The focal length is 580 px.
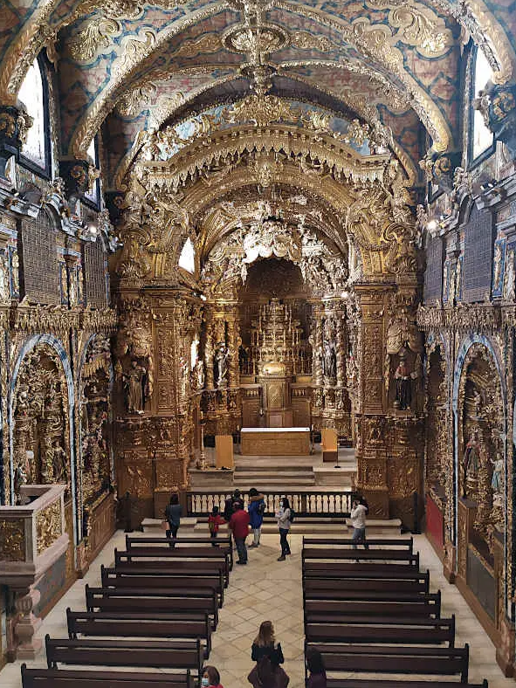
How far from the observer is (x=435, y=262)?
13512 millimetres

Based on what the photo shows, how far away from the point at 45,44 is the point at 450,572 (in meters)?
12.8

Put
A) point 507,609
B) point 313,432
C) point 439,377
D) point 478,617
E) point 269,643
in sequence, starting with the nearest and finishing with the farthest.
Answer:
point 269,643 → point 507,609 → point 478,617 → point 439,377 → point 313,432

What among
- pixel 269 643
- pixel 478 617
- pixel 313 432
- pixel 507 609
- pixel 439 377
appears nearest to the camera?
pixel 269 643

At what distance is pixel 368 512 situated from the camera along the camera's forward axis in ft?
50.7

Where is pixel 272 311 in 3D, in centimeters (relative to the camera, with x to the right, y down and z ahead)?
(63, -139, 2467)

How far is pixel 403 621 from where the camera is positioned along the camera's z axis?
29.0 feet

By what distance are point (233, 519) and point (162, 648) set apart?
415cm

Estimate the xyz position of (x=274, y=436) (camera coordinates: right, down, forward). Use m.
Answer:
(0.59, 3.34, 20.56)

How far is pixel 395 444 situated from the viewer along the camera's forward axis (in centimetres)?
1530

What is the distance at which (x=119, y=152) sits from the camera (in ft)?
49.5

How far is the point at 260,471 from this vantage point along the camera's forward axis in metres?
18.9

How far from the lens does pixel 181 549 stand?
12.4 metres

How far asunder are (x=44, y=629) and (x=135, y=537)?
4.47 meters

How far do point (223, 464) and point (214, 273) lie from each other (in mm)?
7308

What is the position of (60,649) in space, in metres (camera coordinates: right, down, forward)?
(-2.91, 4.49, 8.34)

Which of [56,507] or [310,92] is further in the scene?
[310,92]

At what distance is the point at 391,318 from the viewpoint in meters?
15.4

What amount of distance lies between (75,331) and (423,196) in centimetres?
910

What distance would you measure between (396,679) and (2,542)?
6.05 metres

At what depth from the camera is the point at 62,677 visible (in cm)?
737

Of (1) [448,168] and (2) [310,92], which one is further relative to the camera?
(2) [310,92]

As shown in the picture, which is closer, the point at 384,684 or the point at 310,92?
the point at 384,684
